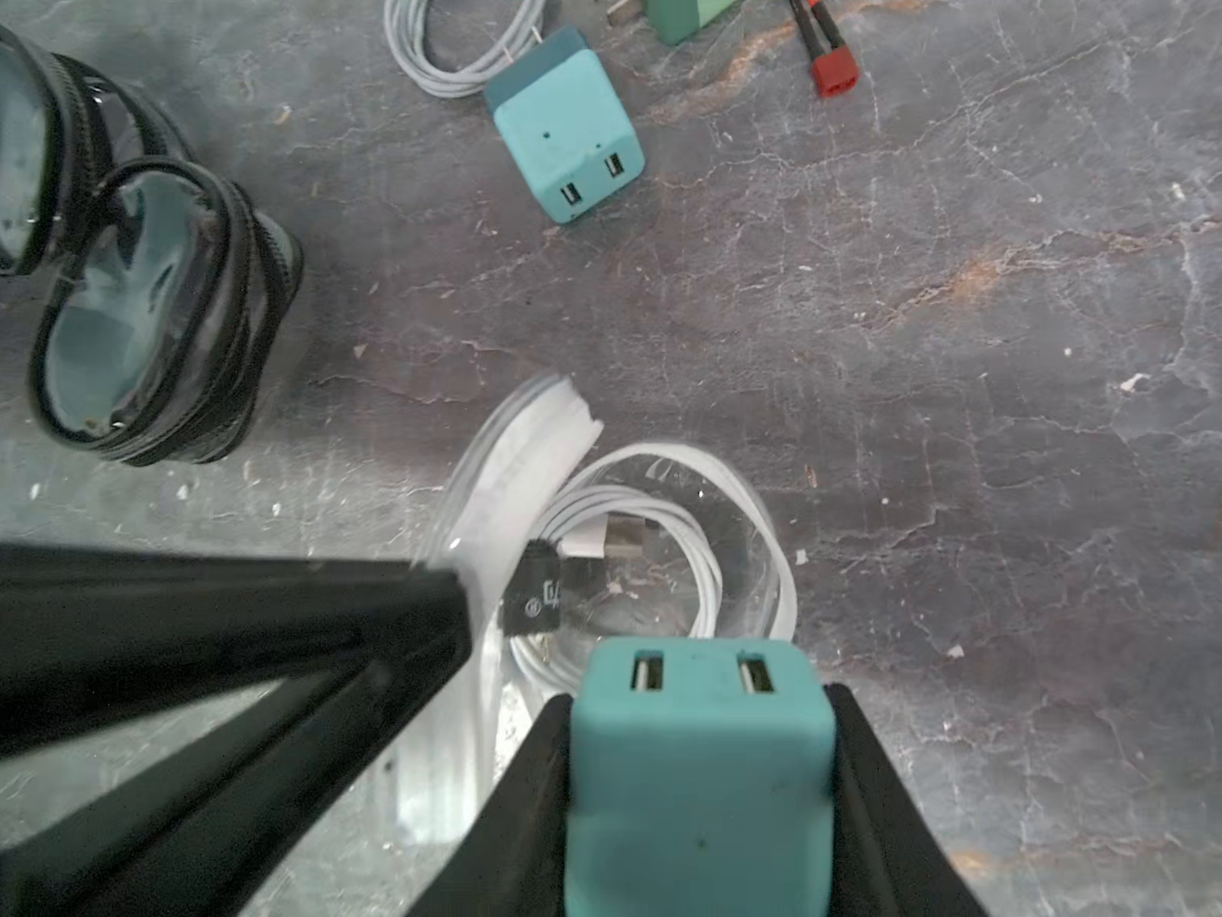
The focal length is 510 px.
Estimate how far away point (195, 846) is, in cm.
7.0
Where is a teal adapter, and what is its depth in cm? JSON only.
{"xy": [699, 819], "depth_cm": 7.5}
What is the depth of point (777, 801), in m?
0.076
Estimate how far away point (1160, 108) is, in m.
0.167
